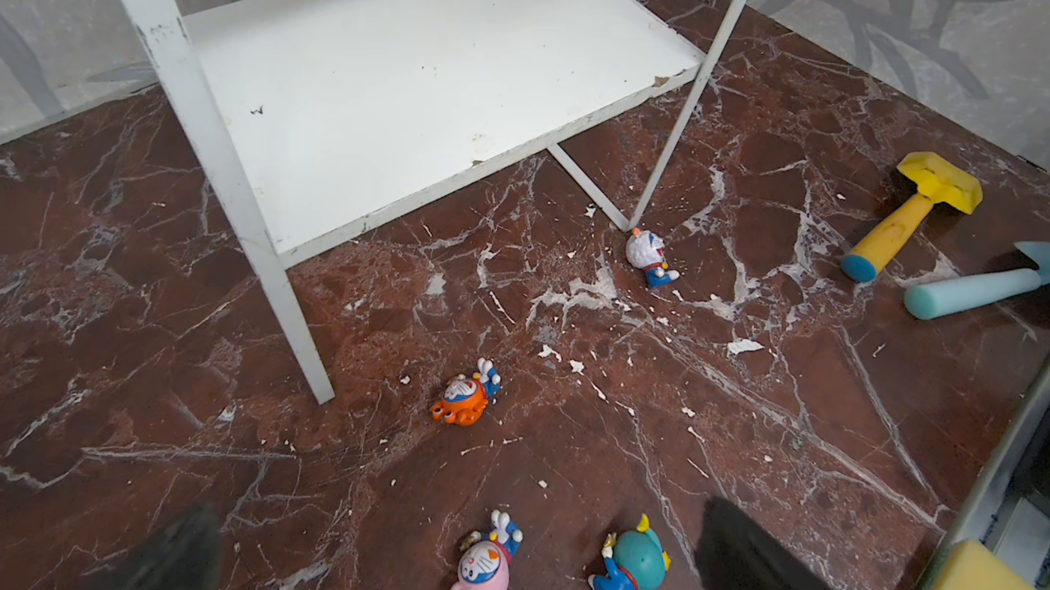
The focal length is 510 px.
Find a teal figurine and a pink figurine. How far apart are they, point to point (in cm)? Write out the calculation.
Teal figurine: pixel (634, 555), depth ~ 29.0 cm
Pink figurine: pixel (484, 570), depth ~ 28.0 cm
Gap across the image ~ 8.7 cm
Depth gap = 29.0 - 28.0 = 1.0 cm
Straight-line distance = sqrt(gap across the image**2 + depth gap**2) = sqrt(8.7**2 + 1.0**2) = 8.8 cm
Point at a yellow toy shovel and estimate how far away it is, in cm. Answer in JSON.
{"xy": [943, 186], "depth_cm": 45.0}
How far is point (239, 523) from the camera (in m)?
0.314
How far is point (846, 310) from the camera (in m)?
0.411
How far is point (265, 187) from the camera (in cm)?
24.9
